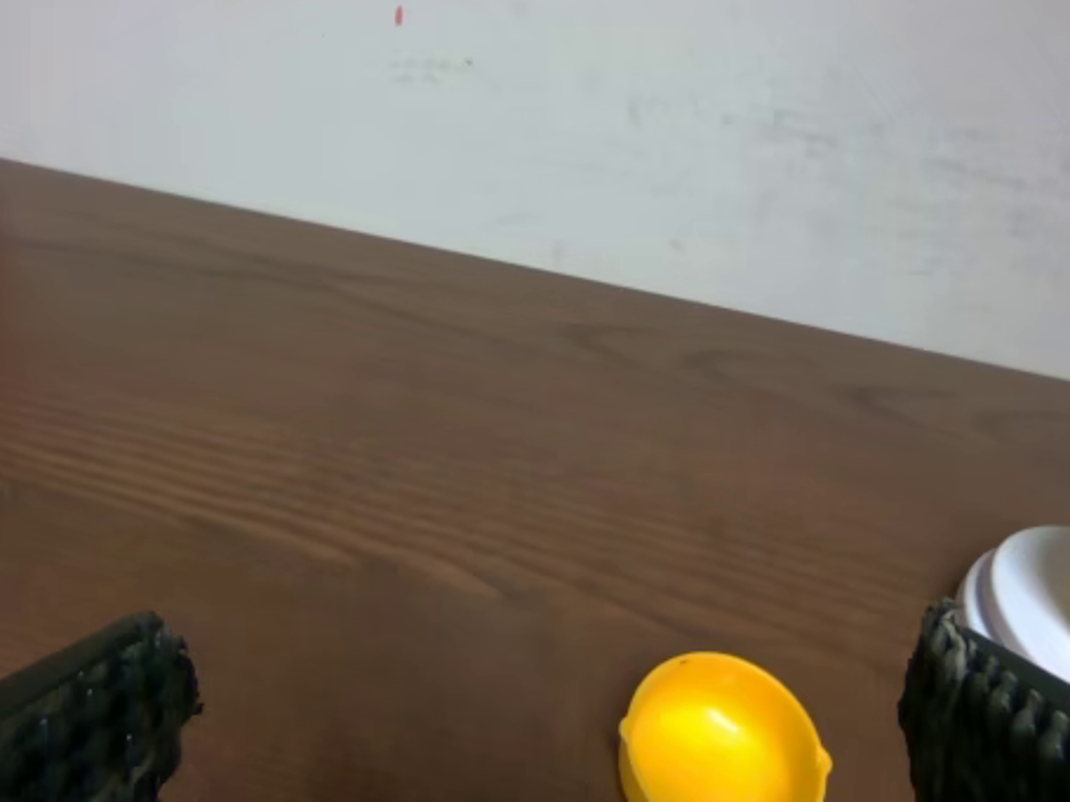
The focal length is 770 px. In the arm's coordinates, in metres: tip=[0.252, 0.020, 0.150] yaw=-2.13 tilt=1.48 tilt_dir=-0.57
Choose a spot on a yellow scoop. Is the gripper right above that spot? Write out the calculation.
Yellow scoop: at (723, 753)
Where the gripper would land: below the image
Error right in the image ≈ 0.084 m
Error up in the image ≈ 0.096 m
Image right, in the arm's axes = (cos(yaw), sin(yaw)) = (cos(-2.13), sin(-2.13)) = (-0.531, -0.848)
Image up, in the arm's axes = (-sin(yaw), cos(yaw)) = (0.848, -0.531)
Move = error right * image right + error up * image up = 0.084 * (-0.531, -0.848) + 0.096 * (0.848, -0.531) = (0.037, -0.122) m
Target = tip + move = (0.252, 0.020) + (0.037, -0.122) = (0.289, -0.102) m
Distance to move = sqrt(0.037^2 + (-0.122)^2) = 0.127 m
Lined up (within 0.02 m)? 0.127 >= 0.02, so no
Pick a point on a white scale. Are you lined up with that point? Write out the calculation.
White scale: at (1014, 598)
Where the gripper would land: below the image
Error right in the image ≈ 0.208 m
Error up in the image ≈ 0.157 m
Image right, in the arm's axes = (cos(yaw), sin(yaw)) = (cos(-2.13), sin(-2.13)) = (-0.531, -0.848)
Image up, in the arm's axes = (-sin(yaw), cos(yaw)) = (0.848, -0.531)
Move = error right * image right + error up * image up = 0.208 * (-0.531, -0.848) + 0.157 * (0.848, -0.531) = (0.023, -0.260) m
Target = tip + move = (0.252, 0.020) + (0.023, -0.260) = (0.275, -0.240) m
Distance to move = sqrt(0.023^2 + (-0.260)^2) = 0.261 m
Lined up (within 0.02 m)? 0.261 >= 0.02, so no
